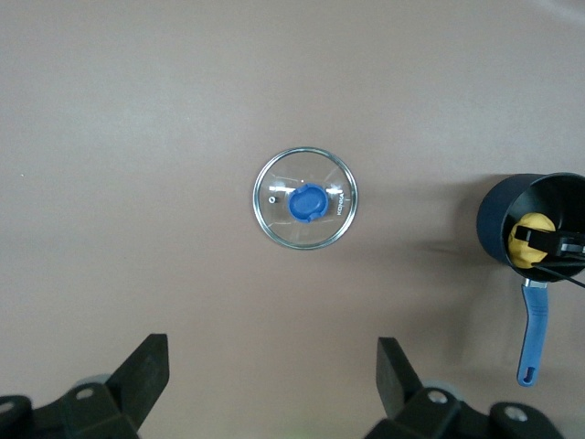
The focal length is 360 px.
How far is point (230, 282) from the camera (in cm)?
61.6
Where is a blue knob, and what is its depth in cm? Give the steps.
Location: (307, 200)
Endpoints: (289, 211), (327, 194)
Size in the image = sqrt((327 - 289)^2 + (211 - 194)^2) = 42 px
True size: about 6.5 cm
Distance from the camera = focal length * true size / size in the image = 360 * 6.5 / 42 = 55.7 cm
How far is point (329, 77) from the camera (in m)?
0.56
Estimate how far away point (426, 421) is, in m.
0.09
